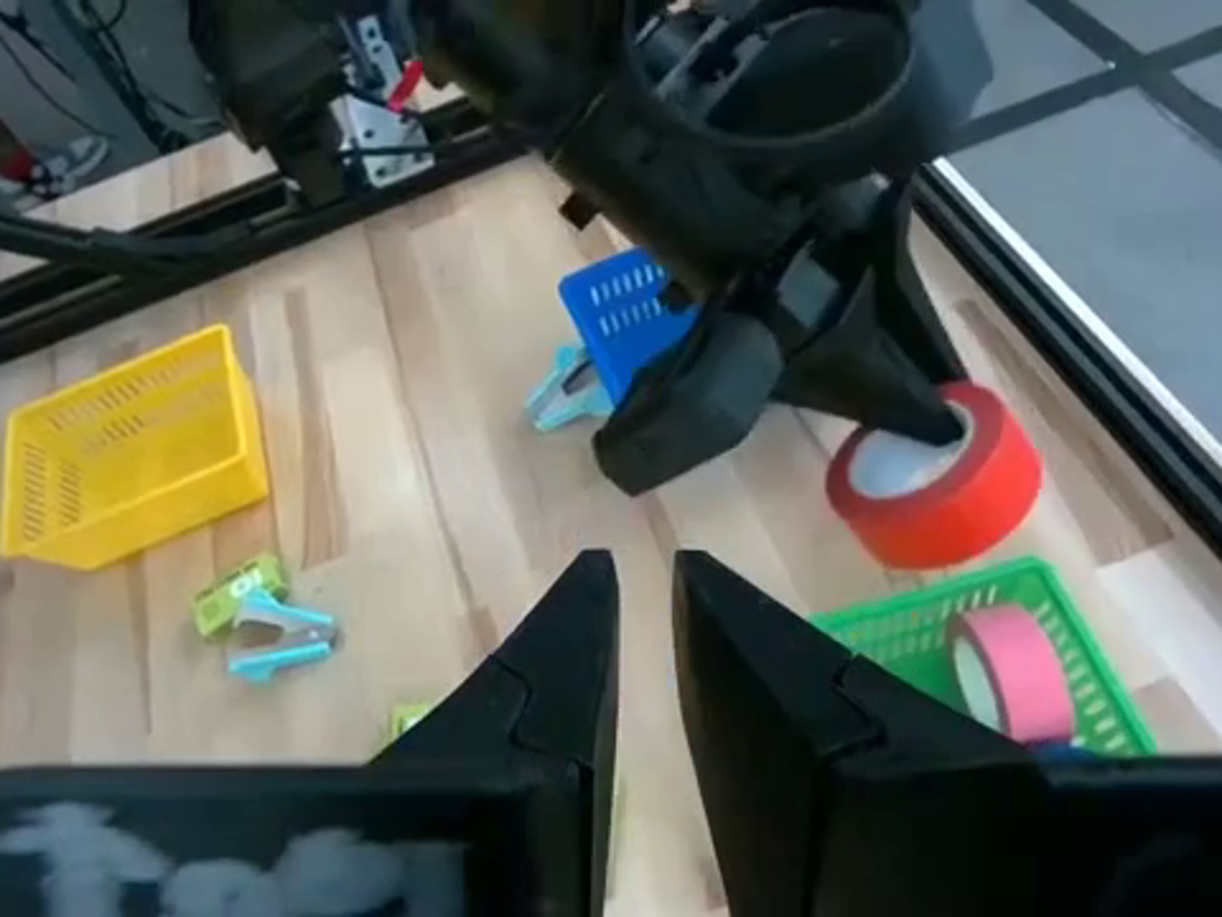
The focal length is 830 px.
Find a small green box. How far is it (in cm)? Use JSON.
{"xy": [260, 574], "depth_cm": 47.5}
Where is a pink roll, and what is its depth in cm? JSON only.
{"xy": [1006, 663], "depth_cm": 32.7}
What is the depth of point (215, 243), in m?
0.63
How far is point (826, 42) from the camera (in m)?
0.20
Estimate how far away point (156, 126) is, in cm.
159.6
